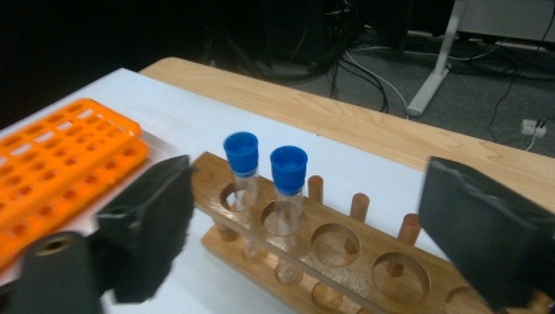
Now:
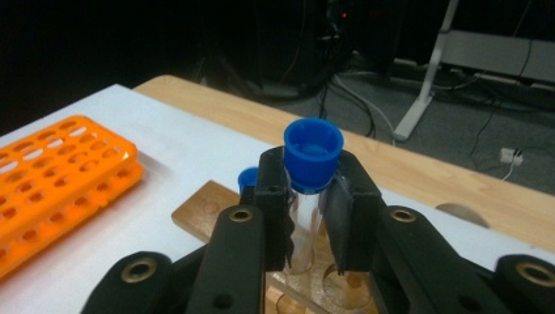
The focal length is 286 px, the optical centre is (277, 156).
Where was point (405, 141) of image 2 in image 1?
[419, 116]
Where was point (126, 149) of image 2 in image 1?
[130, 129]
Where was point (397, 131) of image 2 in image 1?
[411, 106]
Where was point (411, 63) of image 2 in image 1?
[426, 34]
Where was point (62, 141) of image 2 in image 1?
[70, 123]
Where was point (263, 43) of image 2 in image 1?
[271, 22]
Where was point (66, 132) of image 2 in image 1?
[73, 115]
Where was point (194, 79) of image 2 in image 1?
[203, 61]
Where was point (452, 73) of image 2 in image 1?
[470, 43]
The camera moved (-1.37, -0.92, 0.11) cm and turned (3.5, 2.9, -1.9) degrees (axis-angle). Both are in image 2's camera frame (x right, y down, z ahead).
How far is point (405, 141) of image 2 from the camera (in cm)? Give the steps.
In image 1: (419, 116)
Lens distortion: small
Without the rotation = (419, 116) rotated by (-3.5, -2.9, 1.9) degrees = (402, 139)
Parallax in x = 402 - 405 = -3 px, too small to triangulate
Depth by eye: about 131.5 cm
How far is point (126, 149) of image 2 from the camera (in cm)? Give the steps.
In image 1: (130, 129)
Lens distortion: small
Without the rotation = (130, 129) rotated by (-3.5, -2.9, 1.9) degrees = (113, 141)
Parallax in x = 113 - 126 = -13 px
Pixels from centre = 113 - 277 = -164 px
Depth = (focal length * move right - pixels from centre * move ahead) / parallax = (286 * (-1.37) - (-164) * 0.11) / (-13) = (-391.82 - (-18.04)) / (-13) = -373.78 / (-13) = 28.8 cm
